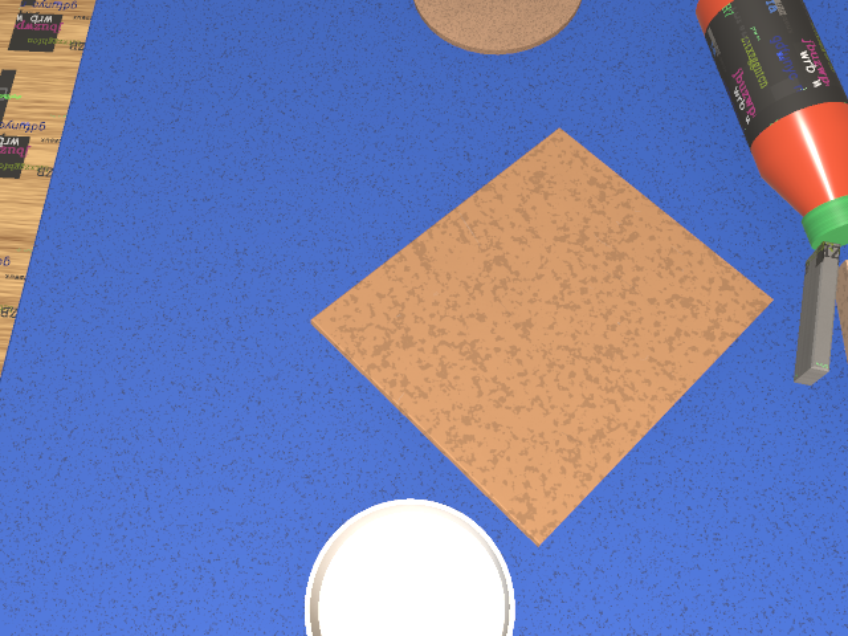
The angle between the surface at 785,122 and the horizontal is 39 degrees.
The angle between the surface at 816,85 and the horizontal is 8 degrees.
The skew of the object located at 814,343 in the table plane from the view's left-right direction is 77 degrees.
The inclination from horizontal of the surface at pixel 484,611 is 0 degrees.
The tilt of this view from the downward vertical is 20 degrees.
